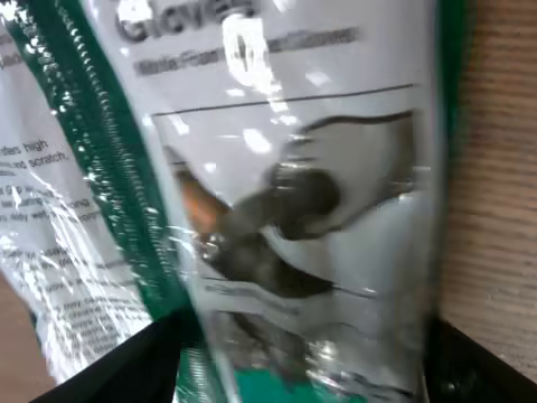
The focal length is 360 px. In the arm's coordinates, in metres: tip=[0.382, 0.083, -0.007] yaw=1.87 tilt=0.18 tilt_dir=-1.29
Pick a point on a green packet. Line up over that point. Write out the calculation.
Green packet: pixel (197, 141)
Spot straight below the gripper: (301, 333)
Error right in the picture: about -0.020 m
Error up in the picture: about 0.052 m
Picture right, in the arm's axes = (cos(yaw), sin(yaw)) = (cos(1.87), sin(1.87)) = (-0.295, 0.956)
Picture up, in the arm's axes = (-sin(yaw), cos(yaw)) = (-0.956, -0.295)
Move = error right * picture right + error up * picture up = -0.020 * (-0.295, 0.956) + 0.052 * (-0.956, -0.295) = (-0.044, -0.034) m
Target = tip + move = (0.382, 0.083) + (-0.044, -0.034) = (0.338, 0.049) m
Length of the move = sqrt((-0.044)^2 + (-0.034)^2) = 0.056 m
Already lined up (within 0.02 m)? 0.056 >= 0.02, so no
